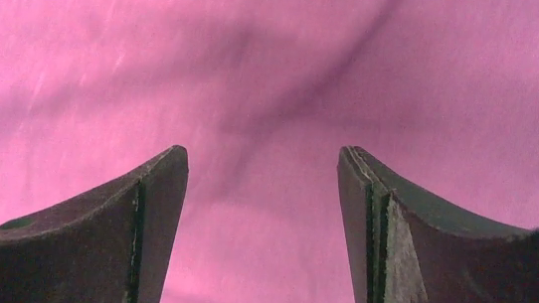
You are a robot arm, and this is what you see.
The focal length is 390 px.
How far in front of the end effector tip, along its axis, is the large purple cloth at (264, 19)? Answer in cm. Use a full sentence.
The forward distance from the fingertips along the gripper's pointing direction to the large purple cloth at (264, 19) is 5.7 cm.

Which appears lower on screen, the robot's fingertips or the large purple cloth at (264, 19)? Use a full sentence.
In the image, the robot's fingertips appear lower than the large purple cloth at (264, 19).

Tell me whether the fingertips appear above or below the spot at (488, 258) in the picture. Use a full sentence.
In the picture, the fingertips are above the spot at (488, 258).

